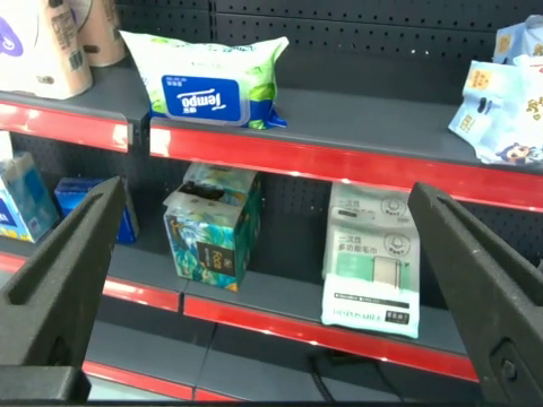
Along the camera's viewing axis, the point at (61, 110) is 19.1 in out.
Of the point at (251, 72) and the point at (420, 54), the camera is closer to the point at (251, 72).
Of the point at (31, 97) and the point at (395, 314), the shallower in depth is the point at (31, 97).
